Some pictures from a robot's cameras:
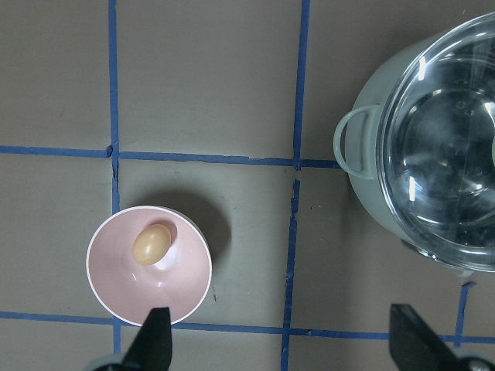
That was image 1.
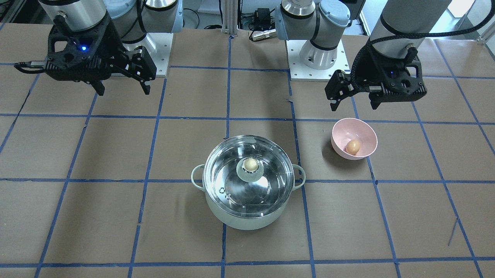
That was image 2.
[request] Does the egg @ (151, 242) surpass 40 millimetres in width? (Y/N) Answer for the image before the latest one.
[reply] Y
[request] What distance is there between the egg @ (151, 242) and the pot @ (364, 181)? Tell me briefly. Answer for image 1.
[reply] The real-world distance between the egg @ (151, 242) and the pot @ (364, 181) is approximately 264 millimetres.
